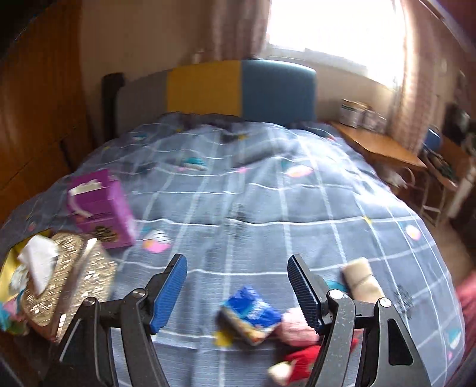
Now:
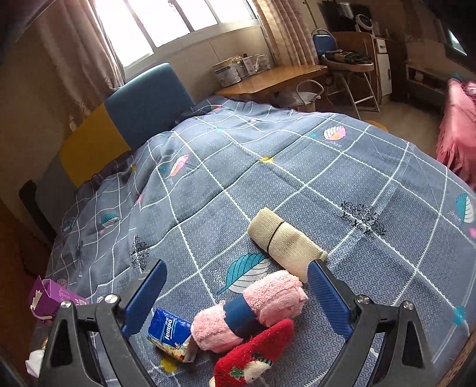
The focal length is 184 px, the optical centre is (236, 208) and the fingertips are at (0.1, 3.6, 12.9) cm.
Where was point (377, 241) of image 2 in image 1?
[405, 320]
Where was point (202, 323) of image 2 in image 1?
[299, 318]
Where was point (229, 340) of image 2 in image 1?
[315, 339]
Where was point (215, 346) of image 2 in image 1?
[300, 340]
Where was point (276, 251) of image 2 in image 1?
[360, 290]
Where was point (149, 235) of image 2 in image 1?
[252, 212]
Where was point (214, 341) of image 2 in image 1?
[303, 336]
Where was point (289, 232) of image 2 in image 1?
[373, 284]
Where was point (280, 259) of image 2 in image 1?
[359, 297]
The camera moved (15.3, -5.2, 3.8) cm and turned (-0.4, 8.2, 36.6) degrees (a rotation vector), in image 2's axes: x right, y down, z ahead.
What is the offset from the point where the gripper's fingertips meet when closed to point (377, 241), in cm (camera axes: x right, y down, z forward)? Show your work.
Same point in image 1: (405, 320)
Lens distortion: too large to triangulate
Depth by eye ≈ 17.6 cm
Right of the camera ≈ 17.6 cm
Down from the camera ≈ 4.1 cm
From the fingertips = (right, down, depth) - fingertips = (17.6, 4.1, 17.6) - (0.1, 3.6, 12.9) = (17.5, 0.5, 4.7) cm
If I closed now, would that point be between the fingertips? no
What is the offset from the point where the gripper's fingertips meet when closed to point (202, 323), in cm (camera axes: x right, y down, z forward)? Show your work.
Same point in image 1: (299, 318)
Lens distortion: too large to triangulate
Depth by eye ≈ 16.3 cm
Right of the camera ≈ -3.6 cm
Down from the camera ≈ 12.2 cm
From the fingertips = (right, down, depth) - fingertips = (-3.6, 12.2, 16.3) - (0.1, 3.6, 12.9) = (-3.7, 8.6, 3.4) cm
If I closed now, would that point be between the fingertips? no
